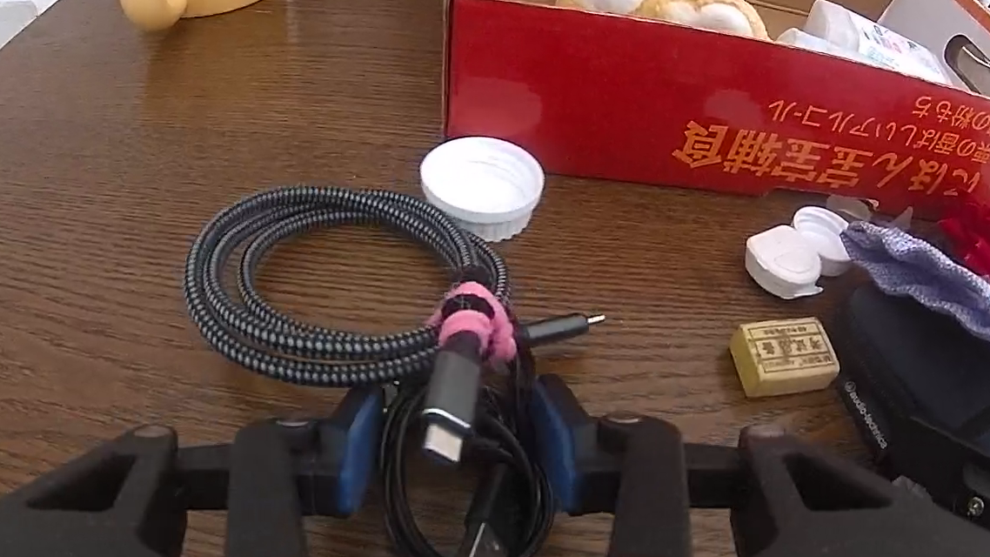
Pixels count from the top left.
At which pixel can you see the pink strap, and how far away, in centimeters?
(471, 325), 14.5cm

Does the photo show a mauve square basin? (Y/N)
N

Can you see a grey plug? (Y/N)
Y

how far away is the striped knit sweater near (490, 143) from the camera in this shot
not found

